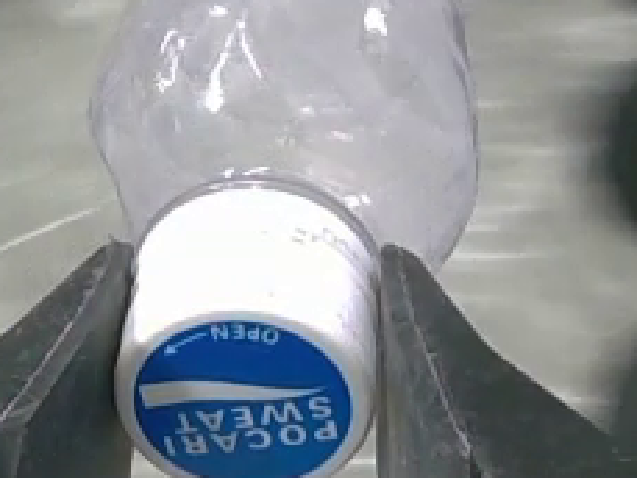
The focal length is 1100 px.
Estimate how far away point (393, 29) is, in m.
0.177
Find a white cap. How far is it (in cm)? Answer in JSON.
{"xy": [248, 365], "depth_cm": 12.6}
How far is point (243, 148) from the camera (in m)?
0.162
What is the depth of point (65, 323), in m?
0.111
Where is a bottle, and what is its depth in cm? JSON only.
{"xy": [285, 93], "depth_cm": 16.6}
